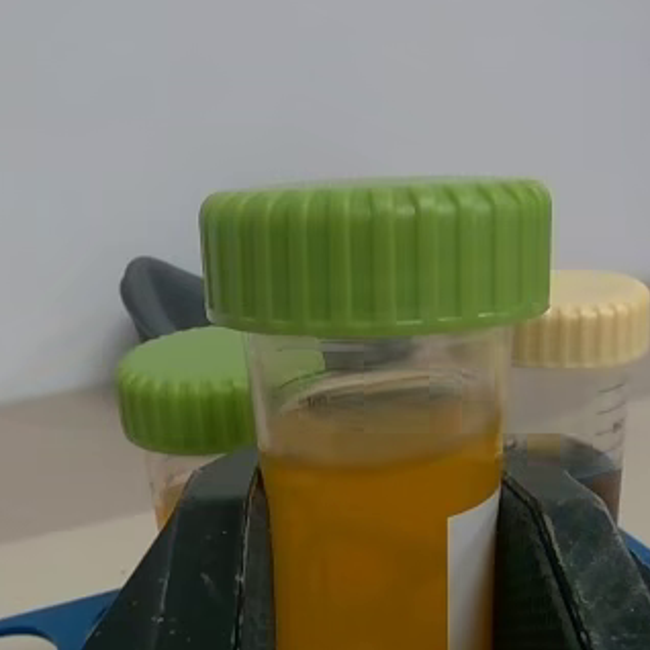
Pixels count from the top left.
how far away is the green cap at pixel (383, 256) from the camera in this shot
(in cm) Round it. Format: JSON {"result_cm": 7}
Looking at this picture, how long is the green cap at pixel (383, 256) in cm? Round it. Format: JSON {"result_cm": 3}
